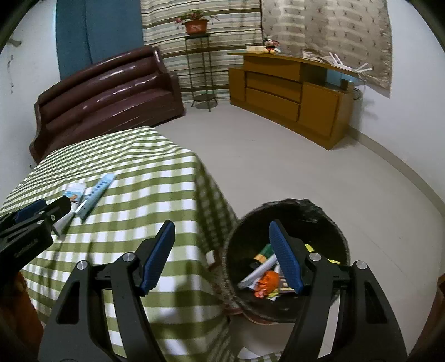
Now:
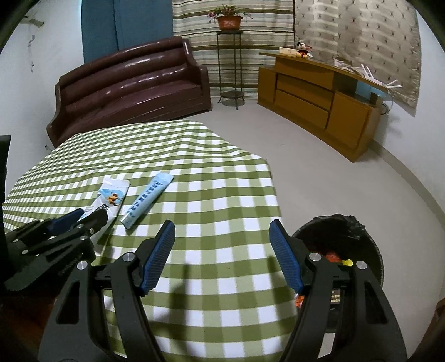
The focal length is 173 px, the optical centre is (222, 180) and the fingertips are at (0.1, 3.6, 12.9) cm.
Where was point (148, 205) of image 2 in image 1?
[95, 199]
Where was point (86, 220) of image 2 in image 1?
[47, 208]
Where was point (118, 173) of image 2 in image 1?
[80, 178]
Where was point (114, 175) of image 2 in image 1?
[77, 180]
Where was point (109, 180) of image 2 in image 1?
[73, 185]
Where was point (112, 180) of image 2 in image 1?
[75, 184]
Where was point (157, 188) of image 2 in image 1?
[102, 185]
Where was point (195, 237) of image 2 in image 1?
[124, 220]
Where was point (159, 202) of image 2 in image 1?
[103, 196]
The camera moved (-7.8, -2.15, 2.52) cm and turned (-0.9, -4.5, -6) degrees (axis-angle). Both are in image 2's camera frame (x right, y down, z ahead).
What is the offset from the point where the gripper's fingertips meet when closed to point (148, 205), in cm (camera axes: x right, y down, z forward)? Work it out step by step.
Same point in image 1: (95, 199)
Lens distortion: too large to triangulate
Estimated depth ≈ 17.5 cm
Right of the camera ≈ -8.2 cm
Down from the camera ≈ 2.7 cm
From the fingertips = (right, down, depth) − fingertips = (-8.2, 2.7, 17.5) − (0.1, 3.6, 12.9) = (-8.3, -0.9, 4.6) cm
Between the fingers? no
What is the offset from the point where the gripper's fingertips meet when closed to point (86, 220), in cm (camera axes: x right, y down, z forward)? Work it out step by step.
Same point in image 1: (47, 208)
Lens distortion: too large to triangulate
Estimated depth ≈ 12.0 cm
Right of the camera ≈ -12.8 cm
Down from the camera ≈ 3.8 cm
From the fingertips = (right, down, depth) − fingertips = (-12.8, 3.8, 12.0) − (0.1, 3.6, 12.9) = (-12.9, 0.2, -0.9) cm
Between the fingers? no
